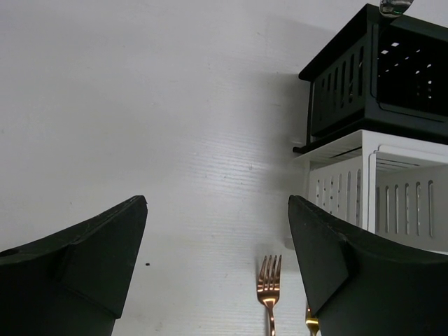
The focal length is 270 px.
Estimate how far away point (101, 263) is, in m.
0.097
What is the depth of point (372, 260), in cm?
6.4
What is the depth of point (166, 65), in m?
0.324
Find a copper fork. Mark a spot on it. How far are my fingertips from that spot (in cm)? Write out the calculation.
Where the fingertips would meet: at (215, 201), depth ~ 14.9 cm
Copper fork: at (268, 286), depth ~ 30.8 cm
Forward = object depth - fingertip depth = 30.8 - 14.9 = 15.9 cm
Right of the fingertips ~ 5.4 cm
Down from the fingertips ~ 11.3 cm
Total distance = sqrt(forward**2 + right**2 + down**2) = sqrt(15.9**2 + 5.4**2 + 11.3**2) = 20.2 cm
